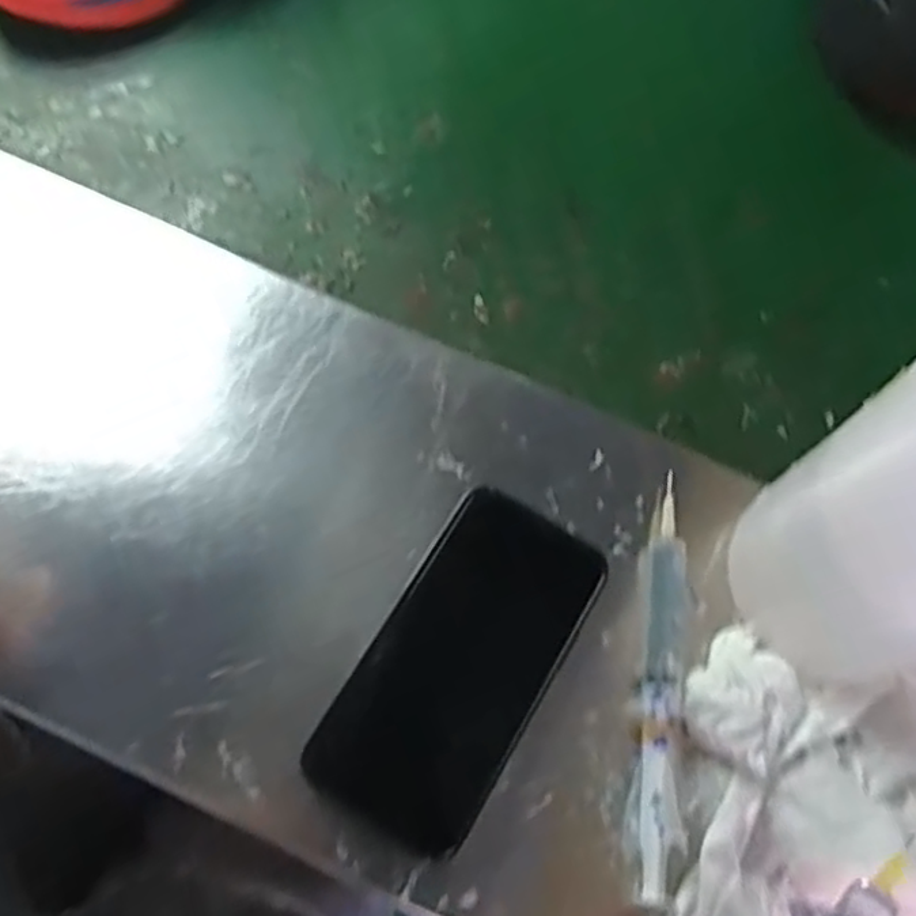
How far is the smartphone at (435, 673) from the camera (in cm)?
37.0
